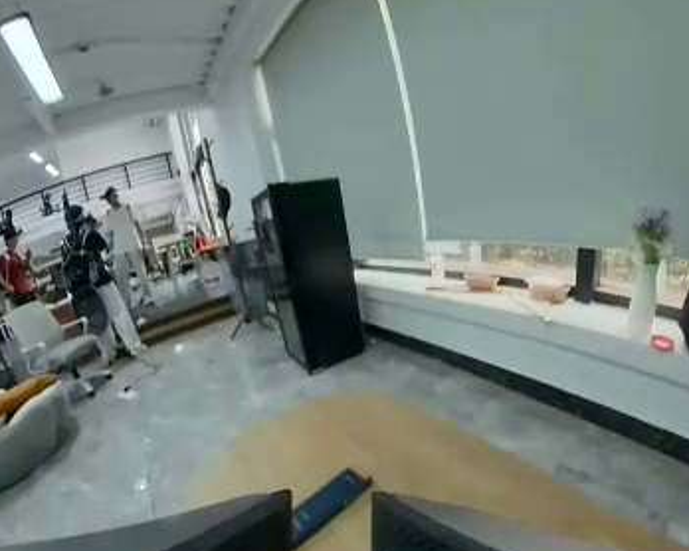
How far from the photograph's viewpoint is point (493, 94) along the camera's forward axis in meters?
1.17

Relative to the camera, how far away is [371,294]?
1906 millimetres

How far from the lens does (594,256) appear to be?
100.9cm

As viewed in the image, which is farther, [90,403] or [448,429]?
[90,403]

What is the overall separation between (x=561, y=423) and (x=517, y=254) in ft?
2.51

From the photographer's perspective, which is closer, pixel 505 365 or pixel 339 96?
pixel 505 365

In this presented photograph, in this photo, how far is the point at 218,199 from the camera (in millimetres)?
2387

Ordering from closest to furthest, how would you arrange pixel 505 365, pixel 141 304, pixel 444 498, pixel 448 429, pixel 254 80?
pixel 444 498 < pixel 448 429 < pixel 505 365 < pixel 254 80 < pixel 141 304

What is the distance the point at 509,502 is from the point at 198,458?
121.6 centimetres

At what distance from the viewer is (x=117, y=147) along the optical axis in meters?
4.52

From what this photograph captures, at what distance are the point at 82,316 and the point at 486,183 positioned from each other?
3133 millimetres

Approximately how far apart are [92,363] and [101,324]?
580 mm

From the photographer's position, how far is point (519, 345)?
3.655ft

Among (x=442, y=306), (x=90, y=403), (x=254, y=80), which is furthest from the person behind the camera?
(x=254, y=80)

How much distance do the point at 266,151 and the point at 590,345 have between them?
2.98 meters

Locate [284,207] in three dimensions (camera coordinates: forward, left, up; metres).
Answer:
(1.471, 0.290, 0.339)

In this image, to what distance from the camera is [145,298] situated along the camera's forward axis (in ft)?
12.11

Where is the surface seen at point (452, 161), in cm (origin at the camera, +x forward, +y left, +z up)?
(143.9, -51.9, 56.7)

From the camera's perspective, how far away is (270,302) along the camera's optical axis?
9.511 ft

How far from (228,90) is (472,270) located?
10.278 feet

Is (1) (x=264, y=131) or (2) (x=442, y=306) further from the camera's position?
(1) (x=264, y=131)

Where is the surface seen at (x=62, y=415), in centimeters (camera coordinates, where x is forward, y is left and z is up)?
(122.8, 170.6, -73.5)

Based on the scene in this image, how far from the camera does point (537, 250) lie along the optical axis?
1239mm
